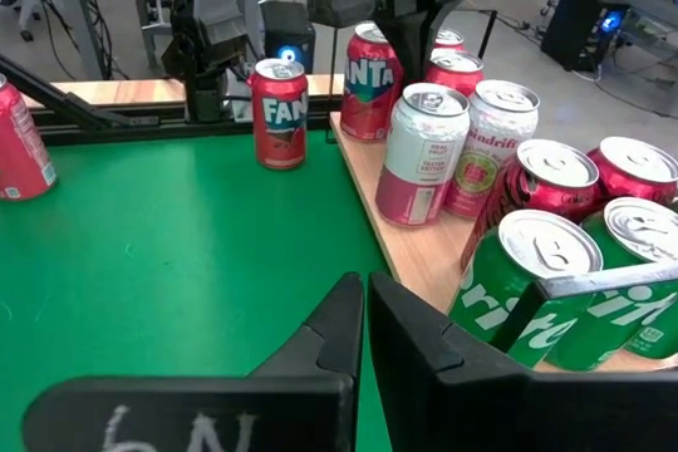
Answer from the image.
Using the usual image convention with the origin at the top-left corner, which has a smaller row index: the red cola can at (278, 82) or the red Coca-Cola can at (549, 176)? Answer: The red cola can.
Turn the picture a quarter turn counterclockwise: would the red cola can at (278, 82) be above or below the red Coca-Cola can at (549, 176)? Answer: Below.
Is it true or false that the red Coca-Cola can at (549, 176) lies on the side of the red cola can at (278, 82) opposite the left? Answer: True.
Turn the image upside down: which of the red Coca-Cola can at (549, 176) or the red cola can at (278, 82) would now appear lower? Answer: The red cola can.
